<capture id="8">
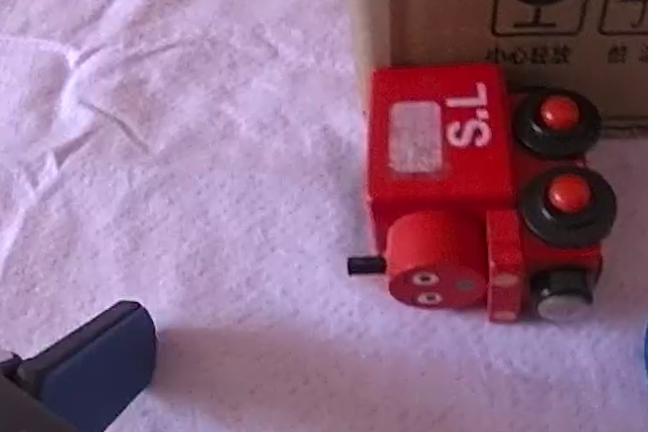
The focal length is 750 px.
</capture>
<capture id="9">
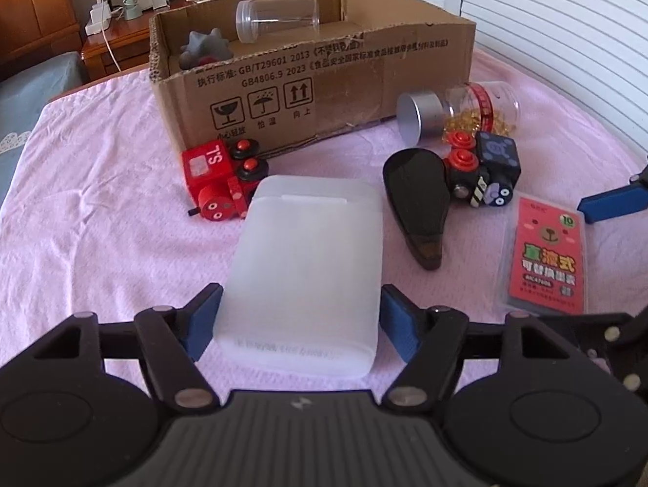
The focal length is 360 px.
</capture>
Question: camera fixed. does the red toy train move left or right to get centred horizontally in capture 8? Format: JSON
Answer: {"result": "left"}

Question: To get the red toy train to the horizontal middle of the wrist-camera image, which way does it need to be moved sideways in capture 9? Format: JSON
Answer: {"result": "right"}

